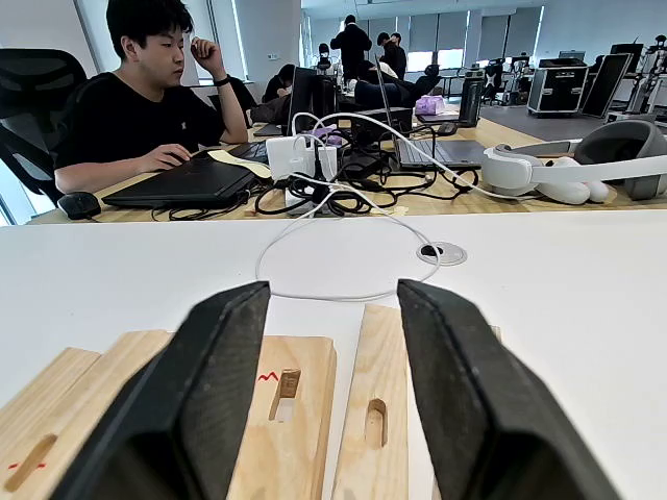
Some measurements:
In camera coordinates, the surface at (x=615, y=303) has a depth of 29.1 cm.
Measured from the camera, the surface at (x=36, y=300) is 35.2 cm away.
The segment joining the surface at (x=615, y=303) and the surface at (x=548, y=308) has a length of 6.3 cm.
From the viewpoint of this photo, the surface at (x=606, y=444) is 18.5 cm away.
Checking the surface at (x=548, y=308) against the surface at (x=42, y=119), the one with less depth is the surface at (x=548, y=308).
Along the camera's viewing axis, the surface at (x=396, y=226) is 46.6 cm out.
